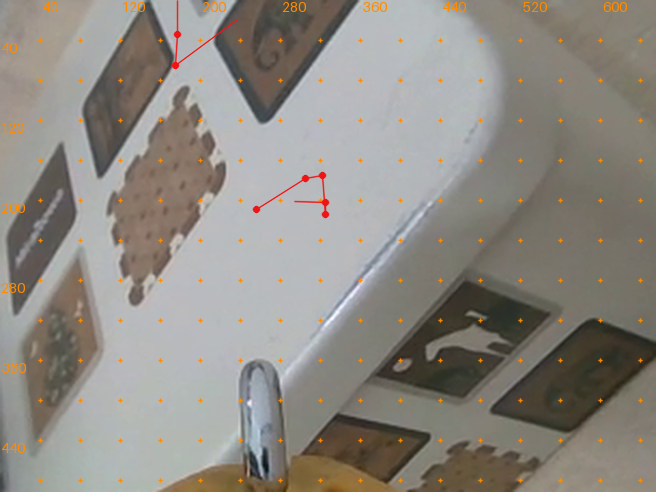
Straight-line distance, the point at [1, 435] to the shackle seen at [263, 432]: 156 millimetres.
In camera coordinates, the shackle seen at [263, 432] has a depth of 89 millimetres.
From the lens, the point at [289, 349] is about 138 millimetres away.
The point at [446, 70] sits 128 millimetres from the camera.
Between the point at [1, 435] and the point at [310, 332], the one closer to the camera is the point at [310, 332].
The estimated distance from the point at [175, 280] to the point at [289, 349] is 43 millimetres.
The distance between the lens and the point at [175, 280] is 172 millimetres.
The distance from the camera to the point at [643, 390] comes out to 183 millimetres.
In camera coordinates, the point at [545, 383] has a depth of 172 millimetres.
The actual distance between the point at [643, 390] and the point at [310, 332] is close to 86 millimetres.
